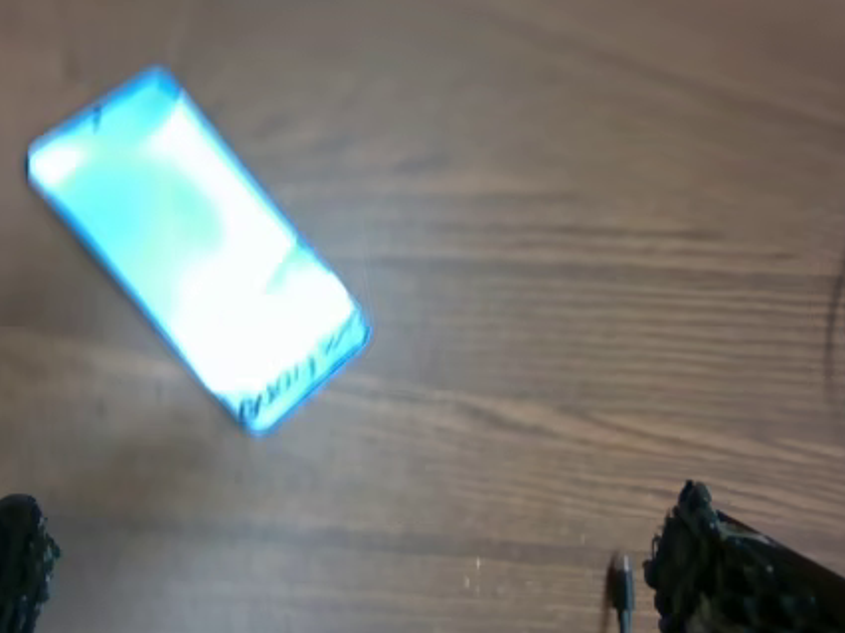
- Can you estimate how long the phone is? [cm] A rough figure will do. Tell me briefly.
- It measures roughly 16 centimetres.
- What's the actual width across the phone? [cm] A rough figure will do. Tell me briefly.
- Around 8 centimetres, I'd say.
